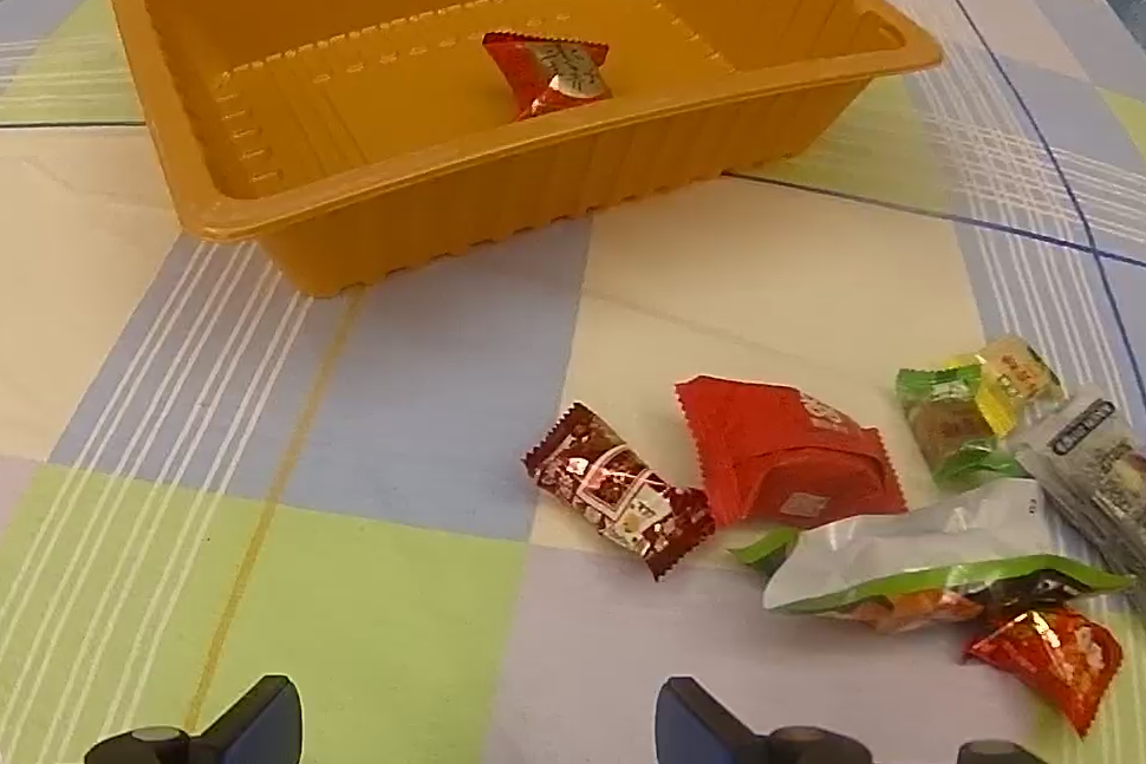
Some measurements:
Query: Depth reading at the orange plastic tray? No need to be exact.
Result: About 346 mm.
Query: In the actual world, the dark red foil candy @ (585,464) is how far from the orange plastic tray @ (323,91)? No need to be exact.
Result: About 220 mm.
Query: In the real world, how long is the dark red foil candy @ (585,464)? No need to be exact.
Result: About 49 mm.
Query: Would the dark red foil candy @ (585,464) go between two walls 10 mm apart?
Result: No.
Query: How far into the scene is the dark red foil candy @ (585,464), counting from the camera? No need to be exact.
Result: About 230 mm.
